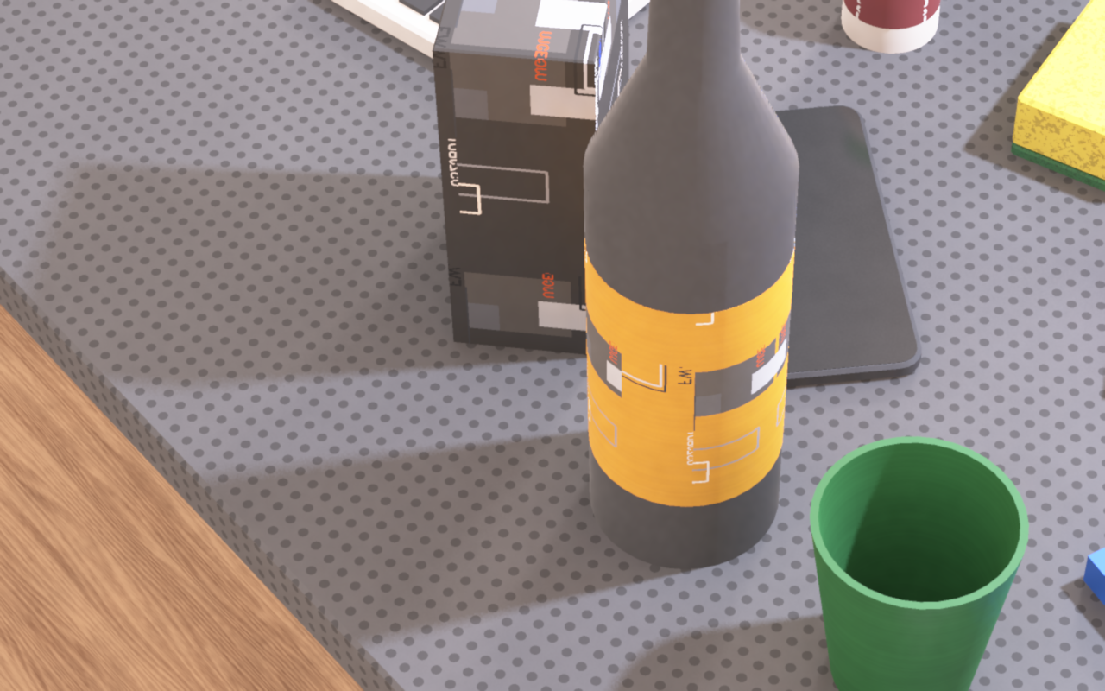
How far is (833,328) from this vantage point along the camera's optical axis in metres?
1.18

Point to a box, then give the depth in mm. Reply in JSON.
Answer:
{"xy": [521, 160], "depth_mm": 1104}

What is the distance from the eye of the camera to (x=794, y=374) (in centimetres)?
116.7

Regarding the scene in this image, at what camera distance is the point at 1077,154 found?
48.62 inches

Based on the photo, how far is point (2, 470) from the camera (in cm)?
237.1

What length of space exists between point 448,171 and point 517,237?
44mm

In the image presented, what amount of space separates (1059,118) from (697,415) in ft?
0.91

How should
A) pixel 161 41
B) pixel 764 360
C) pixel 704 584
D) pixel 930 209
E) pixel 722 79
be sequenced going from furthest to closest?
pixel 161 41 → pixel 930 209 → pixel 704 584 → pixel 764 360 → pixel 722 79

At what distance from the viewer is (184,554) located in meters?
2.31

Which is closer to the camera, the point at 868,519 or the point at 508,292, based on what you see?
the point at 868,519

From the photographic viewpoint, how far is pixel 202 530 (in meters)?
2.32

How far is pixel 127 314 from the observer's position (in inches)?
47.54

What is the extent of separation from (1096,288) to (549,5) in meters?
0.28

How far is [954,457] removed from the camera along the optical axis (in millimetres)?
1036

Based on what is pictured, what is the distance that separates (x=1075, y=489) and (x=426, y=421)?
0.868 ft

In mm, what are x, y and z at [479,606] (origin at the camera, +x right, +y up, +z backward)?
(-28, -102, -1102)

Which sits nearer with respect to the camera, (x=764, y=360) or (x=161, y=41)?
(x=764, y=360)

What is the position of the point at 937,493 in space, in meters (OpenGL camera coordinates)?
(0.143, -0.055, -1.051)
